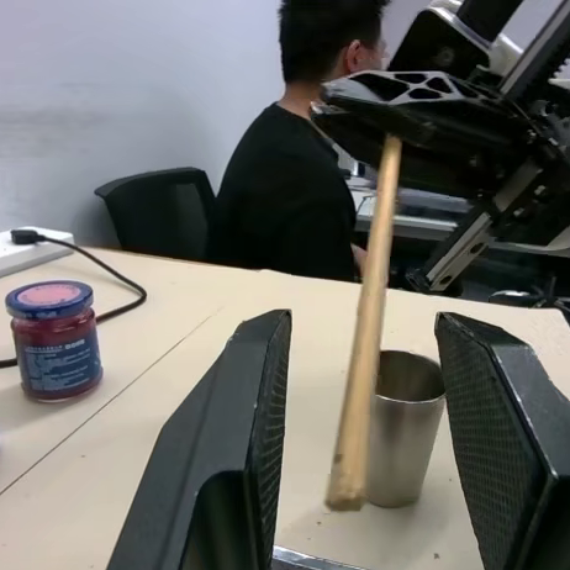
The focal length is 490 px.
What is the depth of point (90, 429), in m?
0.350
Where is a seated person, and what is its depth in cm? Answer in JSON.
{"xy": [293, 173], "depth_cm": 87.9}
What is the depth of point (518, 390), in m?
0.068
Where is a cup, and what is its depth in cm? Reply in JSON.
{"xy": [405, 426], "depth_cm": 27.9}
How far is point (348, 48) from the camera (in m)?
0.870
